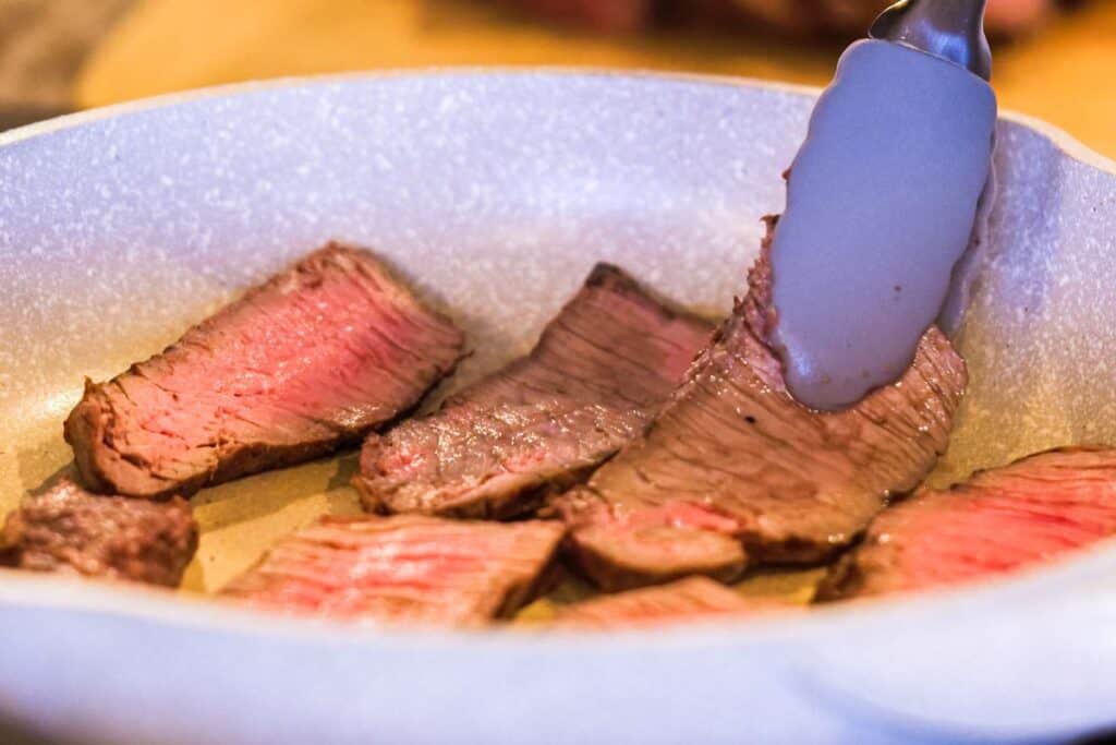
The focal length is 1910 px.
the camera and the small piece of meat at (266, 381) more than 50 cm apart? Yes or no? No
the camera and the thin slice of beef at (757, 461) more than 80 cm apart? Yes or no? No
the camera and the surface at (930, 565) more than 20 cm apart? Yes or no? Yes
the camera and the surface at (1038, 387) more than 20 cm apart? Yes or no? Yes
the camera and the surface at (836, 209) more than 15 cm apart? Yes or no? Yes
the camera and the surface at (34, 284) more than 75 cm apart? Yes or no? No
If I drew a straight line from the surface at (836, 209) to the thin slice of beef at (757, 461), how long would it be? Somewhere around 4.8 cm.
